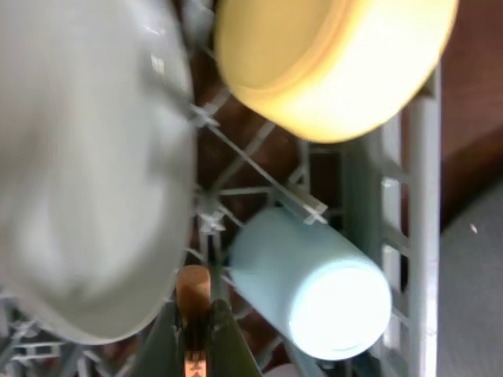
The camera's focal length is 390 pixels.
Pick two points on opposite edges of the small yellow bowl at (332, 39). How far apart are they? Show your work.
Actual size ≈ 10.2 cm
Edge pixels: (218, 56), (439, 56)
Size in pixels = 439 − 218 = 221 px
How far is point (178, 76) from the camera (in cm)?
25.1
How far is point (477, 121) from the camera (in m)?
0.282
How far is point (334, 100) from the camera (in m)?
0.170
